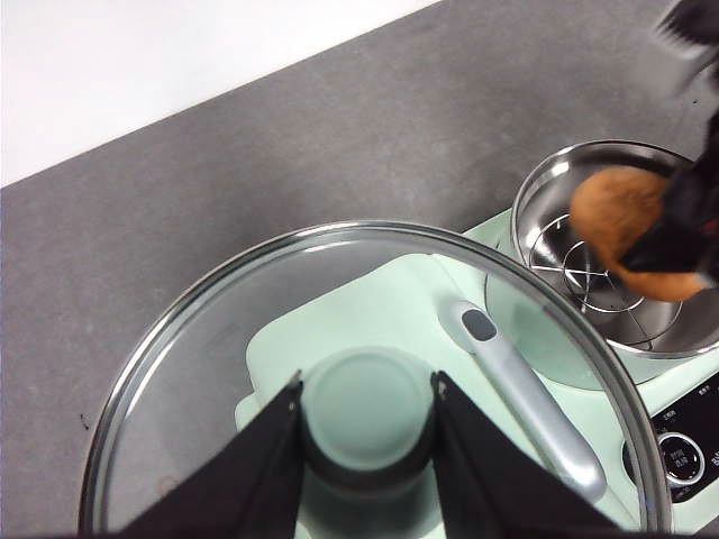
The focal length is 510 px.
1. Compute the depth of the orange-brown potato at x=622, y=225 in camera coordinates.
Somewhere near 0.319 m.
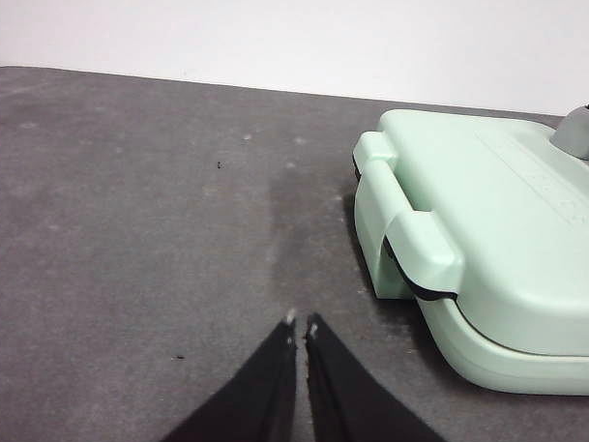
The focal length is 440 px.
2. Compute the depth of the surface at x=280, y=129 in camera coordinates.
Somewhere near 0.556 m.
